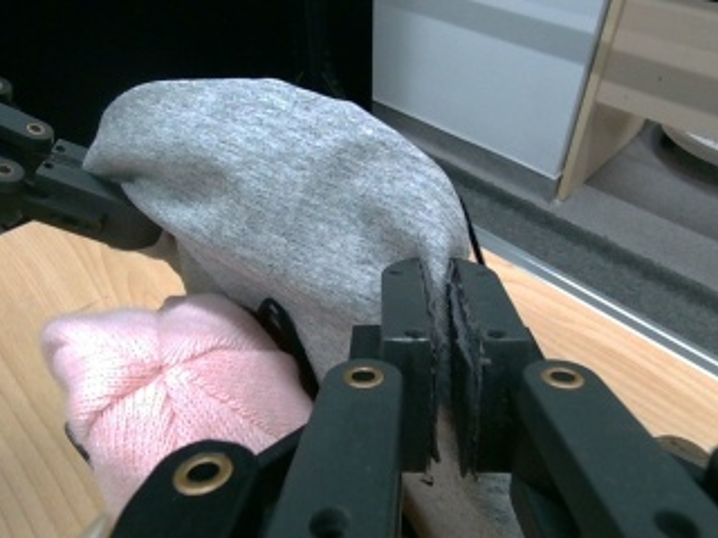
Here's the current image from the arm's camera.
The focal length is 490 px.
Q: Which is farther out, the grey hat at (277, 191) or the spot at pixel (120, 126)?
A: The spot at pixel (120, 126).
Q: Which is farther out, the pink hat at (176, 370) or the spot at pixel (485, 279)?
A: The pink hat at (176, 370).
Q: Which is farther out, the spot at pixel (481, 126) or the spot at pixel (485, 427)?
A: The spot at pixel (481, 126).
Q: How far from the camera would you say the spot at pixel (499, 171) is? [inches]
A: 59.0 inches.
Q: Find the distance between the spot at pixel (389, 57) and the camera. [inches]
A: 62.4 inches.
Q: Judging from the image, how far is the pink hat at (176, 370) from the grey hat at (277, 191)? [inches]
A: 2.0 inches.
